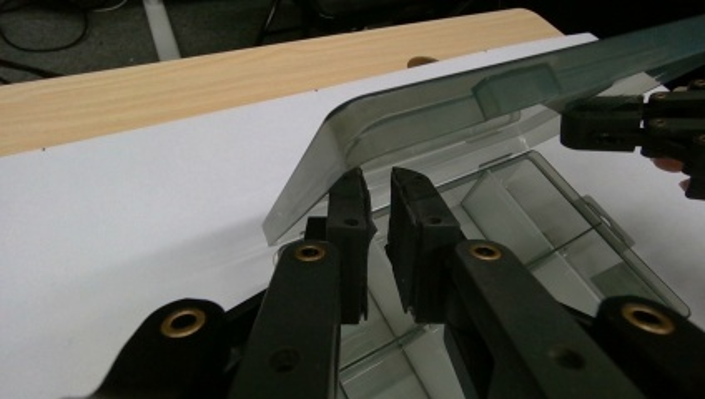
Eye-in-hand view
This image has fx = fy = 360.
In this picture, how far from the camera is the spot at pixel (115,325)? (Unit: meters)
0.187 meters.
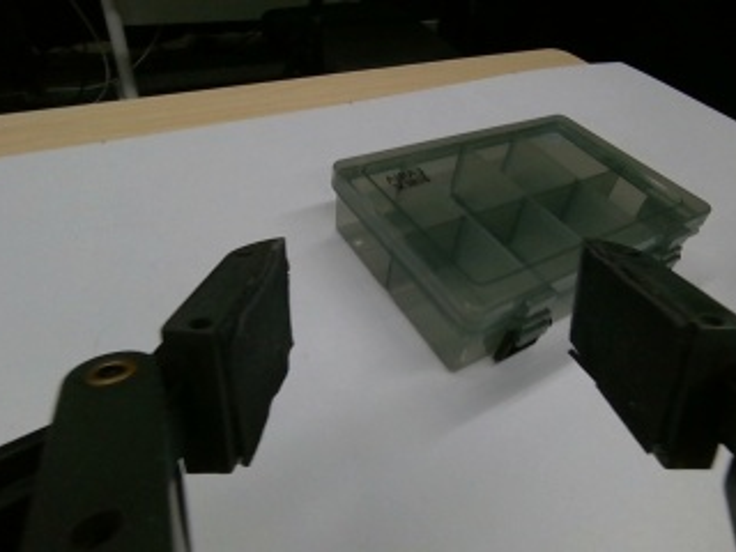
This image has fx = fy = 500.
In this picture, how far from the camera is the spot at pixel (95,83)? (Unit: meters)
1.636 meters.
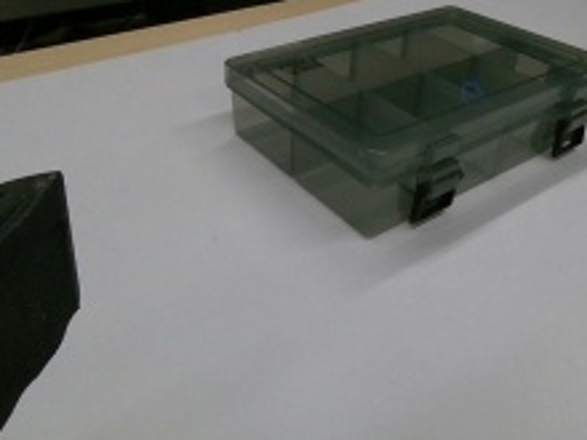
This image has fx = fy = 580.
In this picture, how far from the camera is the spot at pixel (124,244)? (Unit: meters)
0.278 meters.
